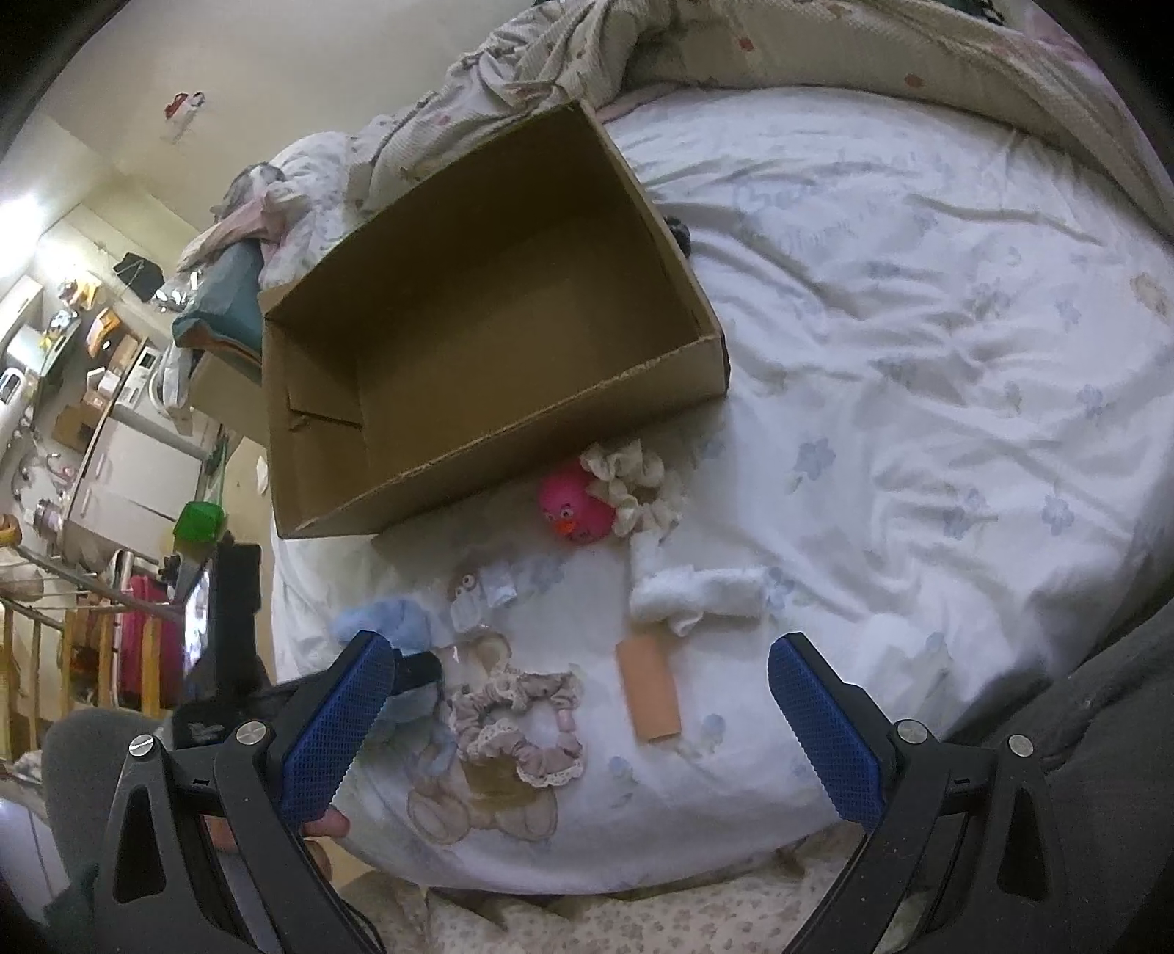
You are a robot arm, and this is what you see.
**Question:** Would a gripper moving from the peach sponge near 650,694 to the bear charm near 469,610 need to go leftward in the frame?
**Answer:** yes

**Question:** If the arm reached for the image centre instead of the green tub near 197,523, which way would it need to shift to reach the green tub near 197,523, left or right?
**Answer:** left

**Question:** Would pushing the white sock near 698,599 toward the pink frilly scrunchie near 521,726 send it rightward in this image?
**Answer:** no

**Question:** Which direction, left or right from the camera's perspective, does the bear charm near 469,610 travel if someone pushes it directly away from the white sock near 698,599?
**Answer:** left

